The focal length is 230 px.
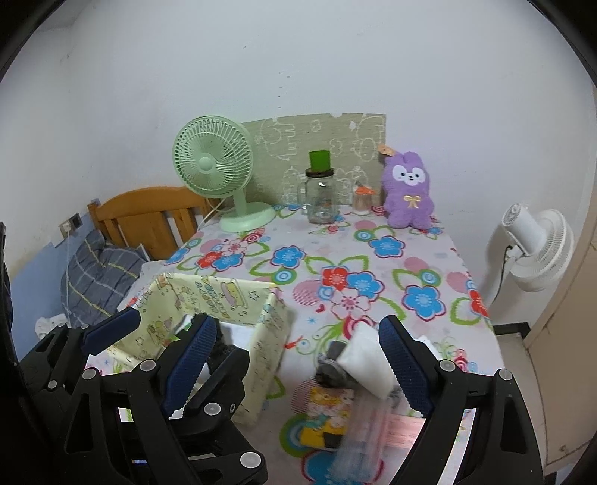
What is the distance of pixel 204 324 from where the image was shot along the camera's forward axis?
101 millimetres

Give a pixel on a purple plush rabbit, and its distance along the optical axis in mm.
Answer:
[408,190], 512 mm

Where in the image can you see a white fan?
(537,246)

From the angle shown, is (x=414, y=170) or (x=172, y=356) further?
(x=414, y=170)

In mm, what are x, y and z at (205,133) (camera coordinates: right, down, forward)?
(-203, -274, 432)

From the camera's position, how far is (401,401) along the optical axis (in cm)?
21.5

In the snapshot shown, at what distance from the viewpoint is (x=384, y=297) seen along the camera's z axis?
0.364 meters

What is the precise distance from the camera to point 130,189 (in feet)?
2.756

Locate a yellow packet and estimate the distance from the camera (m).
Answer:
[324,414], 0.200 m

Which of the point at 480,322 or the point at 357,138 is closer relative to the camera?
the point at 480,322

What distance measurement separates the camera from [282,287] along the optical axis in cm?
41.5

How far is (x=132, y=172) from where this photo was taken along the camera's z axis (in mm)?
784

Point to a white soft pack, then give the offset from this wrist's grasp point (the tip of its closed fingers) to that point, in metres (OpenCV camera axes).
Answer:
(367, 359), offset (0.075, 0.074, 0.090)

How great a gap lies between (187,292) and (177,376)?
0.916 ft

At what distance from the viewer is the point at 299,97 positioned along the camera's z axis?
0.540 meters

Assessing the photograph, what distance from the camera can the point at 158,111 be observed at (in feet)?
2.010

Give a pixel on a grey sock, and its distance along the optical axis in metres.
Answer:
[330, 364], 0.237 metres

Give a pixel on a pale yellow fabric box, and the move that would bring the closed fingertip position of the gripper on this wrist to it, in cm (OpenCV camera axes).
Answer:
[208,294], offset (-12.7, 1.9, 18.1)

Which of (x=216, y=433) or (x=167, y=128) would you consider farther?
(x=167, y=128)

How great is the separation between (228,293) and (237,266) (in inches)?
7.66

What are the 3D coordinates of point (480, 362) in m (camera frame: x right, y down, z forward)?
(0.263, 0.152, 0.223)

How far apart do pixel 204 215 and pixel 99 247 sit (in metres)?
0.782

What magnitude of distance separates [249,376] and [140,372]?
0.476 ft
